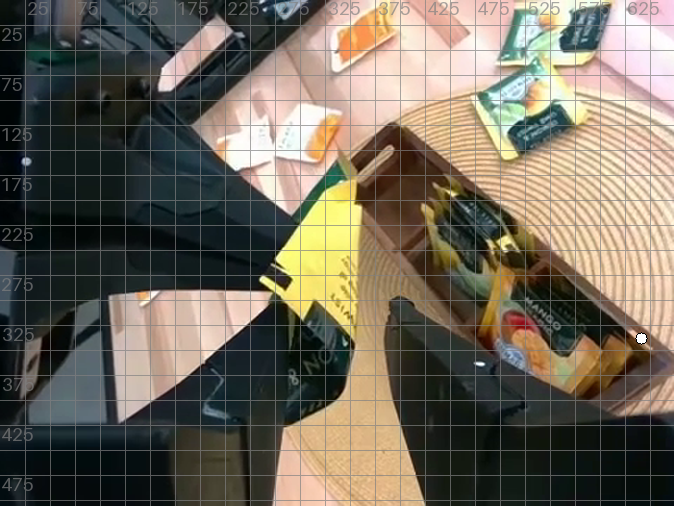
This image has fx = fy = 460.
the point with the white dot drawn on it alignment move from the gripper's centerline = right by 15.4 cm, down by 6.2 cm
